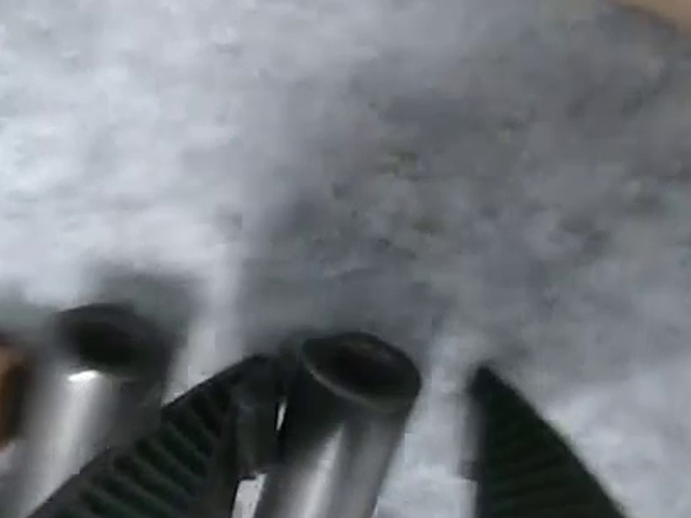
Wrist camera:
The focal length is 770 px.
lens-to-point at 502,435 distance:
10.7 centimetres.
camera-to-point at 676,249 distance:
11.4 centimetres.
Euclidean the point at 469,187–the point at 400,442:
4.1 centimetres.
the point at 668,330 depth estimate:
11.9 centimetres.
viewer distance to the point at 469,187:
11.1 centimetres.
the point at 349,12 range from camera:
10.1 centimetres.
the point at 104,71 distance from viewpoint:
10.5 centimetres.
